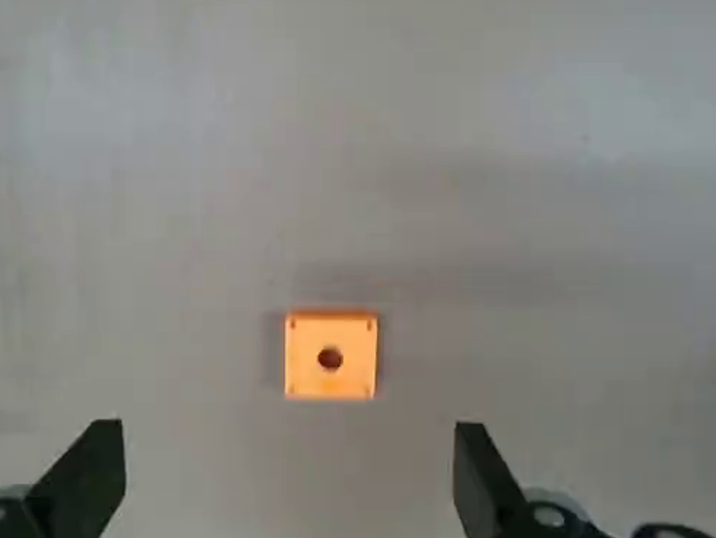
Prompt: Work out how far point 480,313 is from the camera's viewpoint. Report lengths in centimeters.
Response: around 52.3 cm

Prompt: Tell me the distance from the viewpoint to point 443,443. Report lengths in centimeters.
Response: around 54.8 cm

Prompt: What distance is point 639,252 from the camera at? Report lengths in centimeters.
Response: around 52.3 cm

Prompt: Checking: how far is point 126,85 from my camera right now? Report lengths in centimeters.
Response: around 45.5 cm

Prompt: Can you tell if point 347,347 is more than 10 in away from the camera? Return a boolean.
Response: true

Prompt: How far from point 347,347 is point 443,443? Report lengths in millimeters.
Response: around 148 mm

